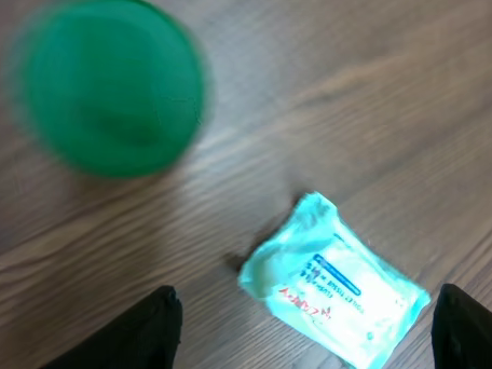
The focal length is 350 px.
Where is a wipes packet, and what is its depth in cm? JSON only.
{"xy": [327, 287], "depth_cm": 22.0}
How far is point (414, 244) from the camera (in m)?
0.268
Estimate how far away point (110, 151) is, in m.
0.124
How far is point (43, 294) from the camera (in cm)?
19.6
